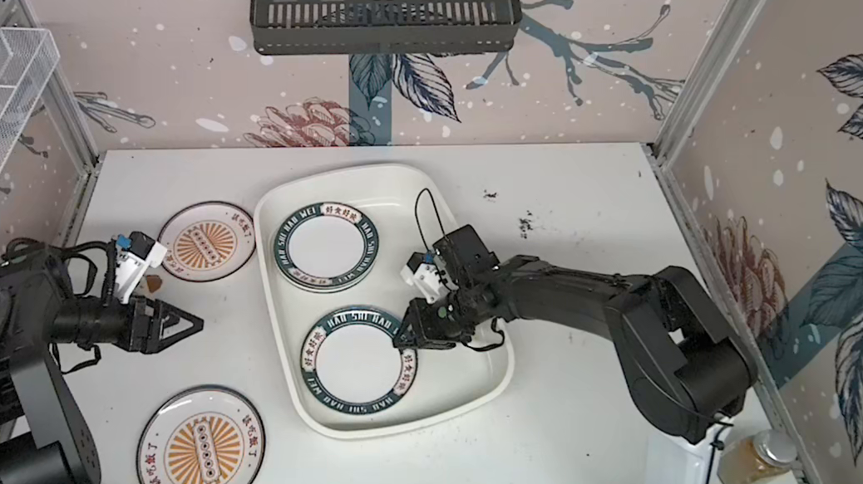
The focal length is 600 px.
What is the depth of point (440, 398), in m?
0.89
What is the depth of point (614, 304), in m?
0.55
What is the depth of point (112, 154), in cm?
123.8
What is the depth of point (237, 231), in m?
1.11
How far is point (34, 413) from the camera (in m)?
0.47
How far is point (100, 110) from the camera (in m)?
1.21
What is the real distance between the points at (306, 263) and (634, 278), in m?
0.57
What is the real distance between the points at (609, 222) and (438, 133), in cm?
37.2
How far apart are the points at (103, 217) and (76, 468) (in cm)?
71.2
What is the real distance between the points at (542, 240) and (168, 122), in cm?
76.8
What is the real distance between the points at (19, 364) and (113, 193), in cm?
75.1
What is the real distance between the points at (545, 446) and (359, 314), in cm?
33.3
